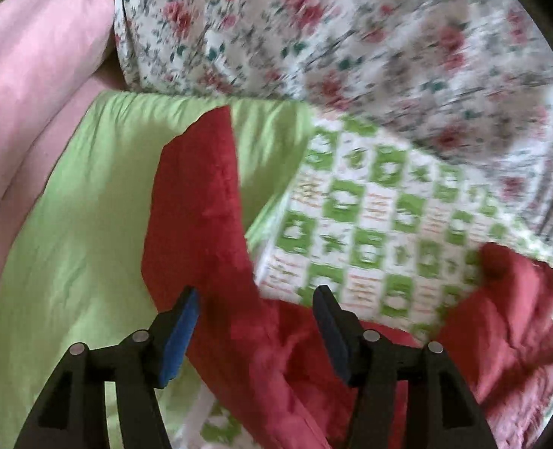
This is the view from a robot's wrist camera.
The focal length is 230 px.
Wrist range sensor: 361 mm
[request] State how much farther from the camera the plain light green cover @ <79, 228> is than the point @ <199, 217>. In millimeters, please.
[reply] about 70 millimeters
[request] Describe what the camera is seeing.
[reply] Two dark gripper fingers reach in from the bottom of the view, over a surface covered in several fabrics. A crumpled reddish-maroon cloth lies in the middle and extends to the right. Around it are a plain light green fabric, a green and white checked fabric with pink flowers, and another floral fabric at the top.
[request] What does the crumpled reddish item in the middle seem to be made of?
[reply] Soft fabric
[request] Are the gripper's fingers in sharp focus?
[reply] No, they look blurry.
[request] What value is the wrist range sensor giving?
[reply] 361 mm
